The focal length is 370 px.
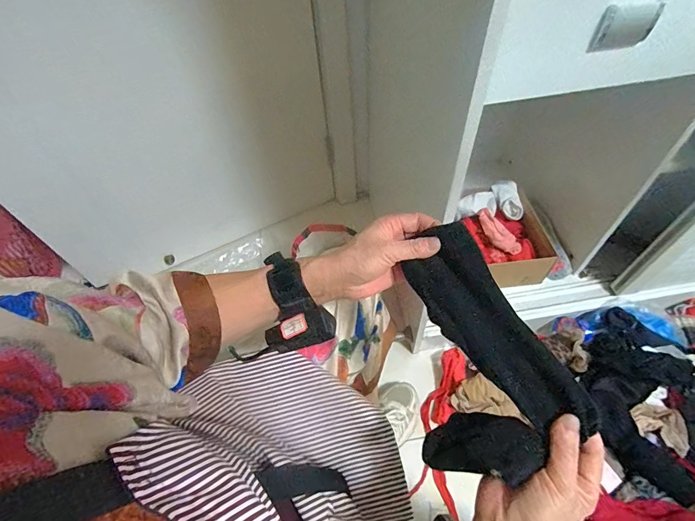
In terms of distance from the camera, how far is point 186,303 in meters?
0.369

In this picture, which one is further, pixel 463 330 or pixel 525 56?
pixel 525 56

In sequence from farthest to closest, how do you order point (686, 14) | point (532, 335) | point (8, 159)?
point (8, 159), point (686, 14), point (532, 335)

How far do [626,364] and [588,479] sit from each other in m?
0.694

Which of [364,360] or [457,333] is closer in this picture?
[457,333]

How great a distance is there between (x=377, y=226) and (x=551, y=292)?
0.752 m

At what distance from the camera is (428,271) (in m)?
0.383

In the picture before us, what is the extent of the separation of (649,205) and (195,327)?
98.1 centimetres

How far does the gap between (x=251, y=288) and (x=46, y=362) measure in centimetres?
18.2

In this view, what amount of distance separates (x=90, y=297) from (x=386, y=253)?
0.854 feet

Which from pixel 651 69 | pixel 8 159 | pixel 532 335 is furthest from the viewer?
pixel 8 159

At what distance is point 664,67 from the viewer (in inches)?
20.89

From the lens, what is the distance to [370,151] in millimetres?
1174

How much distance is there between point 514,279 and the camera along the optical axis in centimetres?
94.4

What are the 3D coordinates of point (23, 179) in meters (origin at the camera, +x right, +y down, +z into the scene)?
(-0.750, -0.188, 0.859)

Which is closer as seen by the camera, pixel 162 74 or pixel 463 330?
pixel 463 330

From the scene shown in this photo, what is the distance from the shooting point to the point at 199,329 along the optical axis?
37.0cm

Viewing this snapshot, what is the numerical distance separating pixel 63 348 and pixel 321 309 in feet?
0.679

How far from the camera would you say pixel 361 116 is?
1.093 m

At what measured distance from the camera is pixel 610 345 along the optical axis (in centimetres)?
88.0

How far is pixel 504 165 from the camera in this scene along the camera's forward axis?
119.8cm

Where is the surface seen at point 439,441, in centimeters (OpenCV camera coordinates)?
(9.2, 18.1, 37.1)

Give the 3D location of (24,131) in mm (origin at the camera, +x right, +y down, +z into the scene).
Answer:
(-698, -278, 803)
